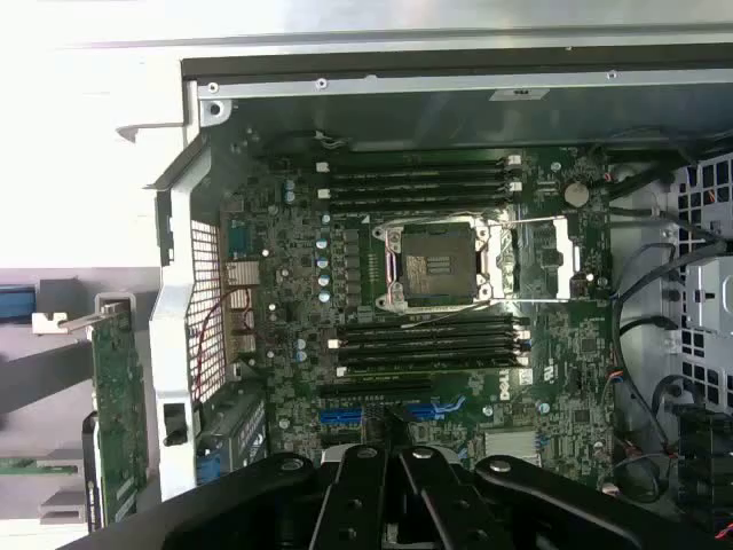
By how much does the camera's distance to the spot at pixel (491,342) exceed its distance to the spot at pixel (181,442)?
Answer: The spot at pixel (491,342) is 15.2 centimeters farther back.
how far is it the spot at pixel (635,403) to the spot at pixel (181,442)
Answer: I'd say 35.5 centimeters.
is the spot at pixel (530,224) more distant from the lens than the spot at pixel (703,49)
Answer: Yes.
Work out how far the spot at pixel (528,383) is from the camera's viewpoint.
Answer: I'd say 36.5 centimeters.
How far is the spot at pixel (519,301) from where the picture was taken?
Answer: I'd estimate 36.1 centimeters.
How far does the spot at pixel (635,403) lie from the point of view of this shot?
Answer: Around 37.6 centimeters.
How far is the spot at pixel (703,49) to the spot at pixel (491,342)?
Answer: Looks like 22.6 centimeters.
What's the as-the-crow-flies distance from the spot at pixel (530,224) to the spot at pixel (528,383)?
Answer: 12.9 centimeters or so.
